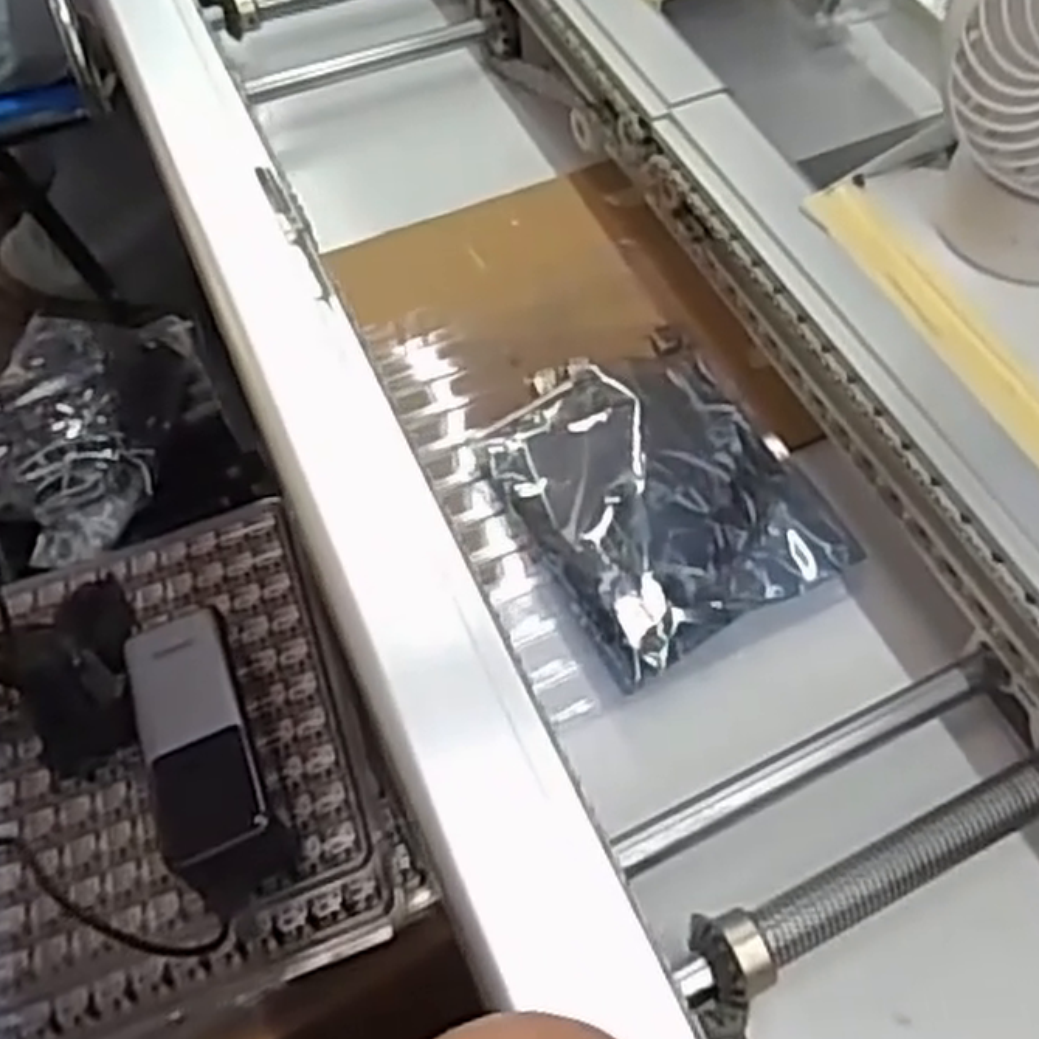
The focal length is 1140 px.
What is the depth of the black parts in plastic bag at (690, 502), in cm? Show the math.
Edge pixels: (569, 365), (738, 622)
Physical size ≈ 14.8 cm
Size in the image = √((738 - 569)² + (622 - 365)²) = 308 px
Distance = focal length × physical size / size in the image = 1140 × 14.8 / 308 = 54.8 cm
